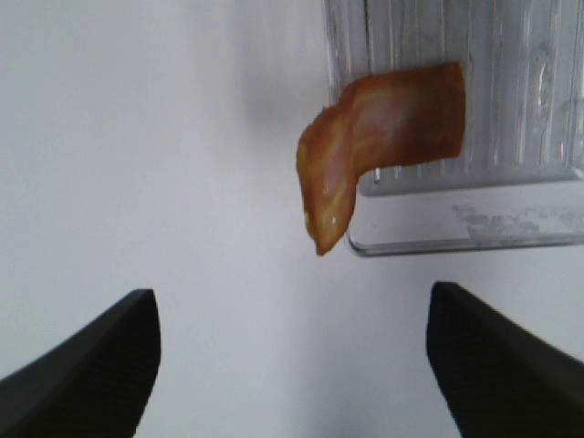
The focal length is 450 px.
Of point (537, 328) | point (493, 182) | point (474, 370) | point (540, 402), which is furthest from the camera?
point (537, 328)

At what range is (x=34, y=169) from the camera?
242mm

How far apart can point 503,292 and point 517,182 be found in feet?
0.198

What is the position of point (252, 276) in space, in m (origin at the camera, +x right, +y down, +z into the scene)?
(-0.021, 0.043, 0.251)

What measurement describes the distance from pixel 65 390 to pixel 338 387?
22.2cm

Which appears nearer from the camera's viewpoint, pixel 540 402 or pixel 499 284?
pixel 540 402

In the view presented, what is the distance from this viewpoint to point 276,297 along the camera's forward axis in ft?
0.833

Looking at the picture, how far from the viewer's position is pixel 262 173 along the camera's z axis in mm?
230

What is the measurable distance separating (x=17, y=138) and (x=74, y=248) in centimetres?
6.6

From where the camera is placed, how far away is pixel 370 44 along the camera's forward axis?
0.203m

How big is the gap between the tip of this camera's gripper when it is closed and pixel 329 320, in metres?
0.142

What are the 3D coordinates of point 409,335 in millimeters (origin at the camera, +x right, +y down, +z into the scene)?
(66, 76, 253)

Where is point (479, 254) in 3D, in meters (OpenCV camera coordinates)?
(0.097, 0.028, 0.233)

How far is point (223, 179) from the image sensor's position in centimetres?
23.3

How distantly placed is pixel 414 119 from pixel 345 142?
0.186ft

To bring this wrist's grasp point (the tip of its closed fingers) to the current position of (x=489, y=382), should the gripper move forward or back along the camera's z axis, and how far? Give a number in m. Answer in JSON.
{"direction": "back", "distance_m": 0.031}

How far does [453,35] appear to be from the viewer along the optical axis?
199mm

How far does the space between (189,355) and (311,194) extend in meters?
0.177

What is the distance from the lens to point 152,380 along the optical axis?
11.5 centimetres

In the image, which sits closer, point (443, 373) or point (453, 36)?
point (443, 373)

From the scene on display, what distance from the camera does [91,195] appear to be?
0.244 metres

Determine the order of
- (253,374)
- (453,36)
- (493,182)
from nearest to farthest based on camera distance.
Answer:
(453,36) < (493,182) < (253,374)

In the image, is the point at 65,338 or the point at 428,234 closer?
the point at 428,234

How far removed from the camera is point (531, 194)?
0.720 ft

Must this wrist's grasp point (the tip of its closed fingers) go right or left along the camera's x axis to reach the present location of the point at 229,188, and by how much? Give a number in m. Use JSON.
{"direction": "left", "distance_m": 0.032}

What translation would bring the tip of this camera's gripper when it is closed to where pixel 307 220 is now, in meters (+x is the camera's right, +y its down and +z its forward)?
(0.006, -0.025, 0.021)

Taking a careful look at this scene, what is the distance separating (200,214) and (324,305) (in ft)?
0.280
